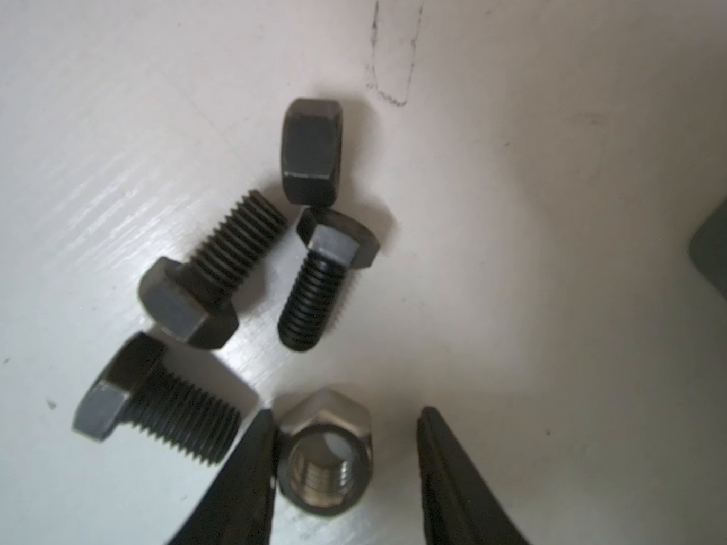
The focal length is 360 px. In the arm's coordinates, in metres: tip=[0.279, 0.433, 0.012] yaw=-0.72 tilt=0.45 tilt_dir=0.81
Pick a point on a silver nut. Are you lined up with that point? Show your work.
Silver nut: pixel (325, 458)
Going straight down, the gripper lands at: (342, 435)
Gap right in the picture ≈ -0.005 m
Gap up in the picture ≈ -0.006 m
Picture right, in the arm's axes = (cos(yaw), sin(yaw)) = (cos(-0.72), sin(-0.72)) = (0.752, -0.659)
Picture up, in the arm's axes = (-sin(yaw), cos(yaw)) = (0.659, 0.752)
Move = gap right · picture right + gap up · picture up = -0.005 · (0.752, -0.659) + (-0.006) · (0.659, 0.752) = (-0.008, -0.001) m
Goal = tip + move = (0.279, 0.433) + (-0.008, -0.001) = (0.271, 0.432) m
Length of the move = √((-0.008)² + (-0.001)²) = 0.008 m
Lined up (within 0.02 m)? 0.008 < 0.02, so yes
